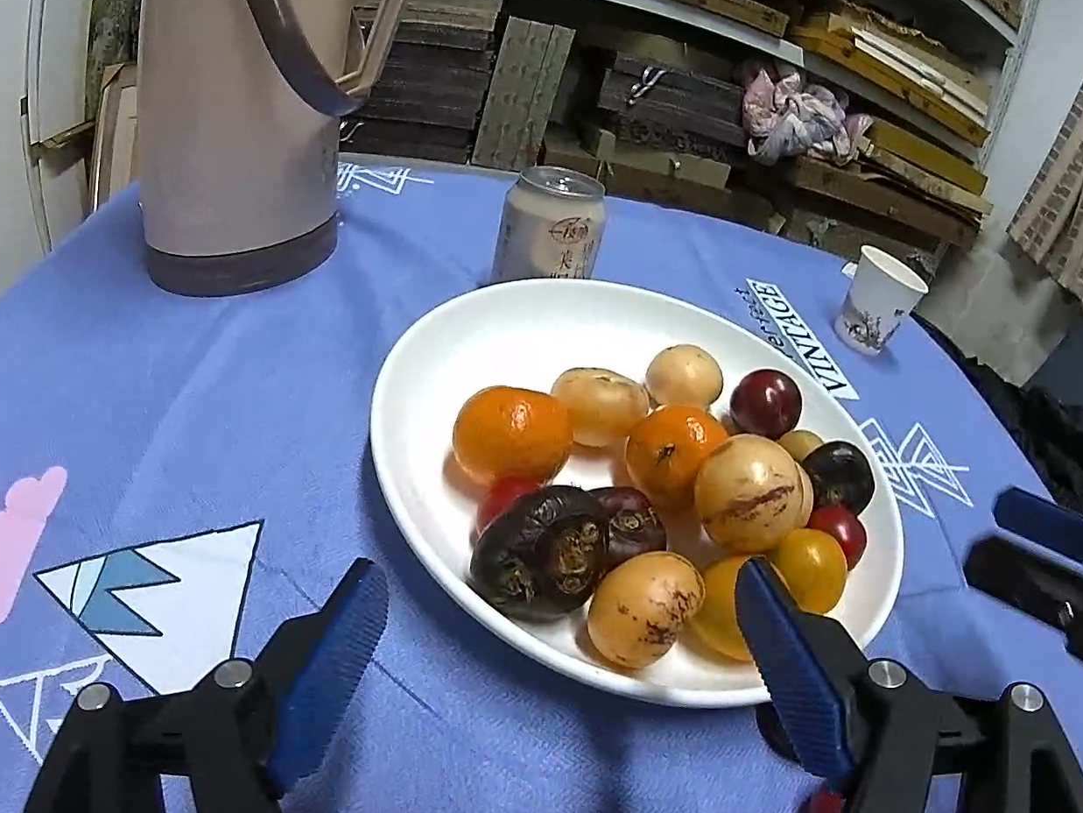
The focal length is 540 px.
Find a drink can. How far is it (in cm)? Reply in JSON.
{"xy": [553, 225], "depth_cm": 29.9}
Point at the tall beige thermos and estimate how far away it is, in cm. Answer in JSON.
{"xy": [245, 54], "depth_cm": 20.7}
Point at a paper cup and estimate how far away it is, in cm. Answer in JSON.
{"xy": [875, 304], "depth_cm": 41.0}
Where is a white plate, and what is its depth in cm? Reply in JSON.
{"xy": [473, 343], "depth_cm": 27.6}
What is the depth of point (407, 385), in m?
0.229
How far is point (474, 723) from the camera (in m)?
0.157
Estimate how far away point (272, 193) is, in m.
0.282
